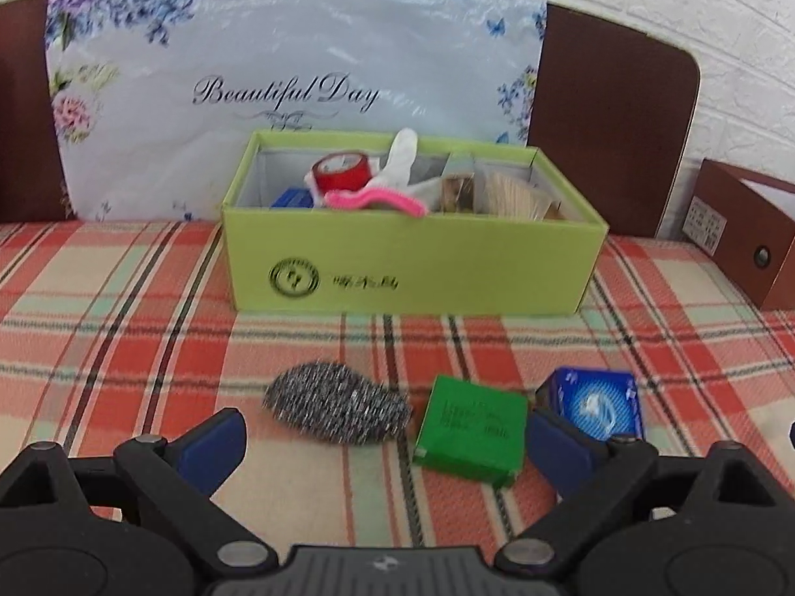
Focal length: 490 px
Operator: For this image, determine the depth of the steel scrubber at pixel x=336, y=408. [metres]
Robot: Around 0.253 metres.
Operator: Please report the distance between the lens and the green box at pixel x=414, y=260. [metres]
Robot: 0.340 metres from the camera.
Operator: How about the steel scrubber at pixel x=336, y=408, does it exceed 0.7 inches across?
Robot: yes
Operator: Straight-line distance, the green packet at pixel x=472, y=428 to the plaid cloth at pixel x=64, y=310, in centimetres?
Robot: ~32.2 centimetres
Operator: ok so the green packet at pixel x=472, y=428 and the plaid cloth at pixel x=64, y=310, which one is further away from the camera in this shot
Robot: The plaid cloth, I'd say.
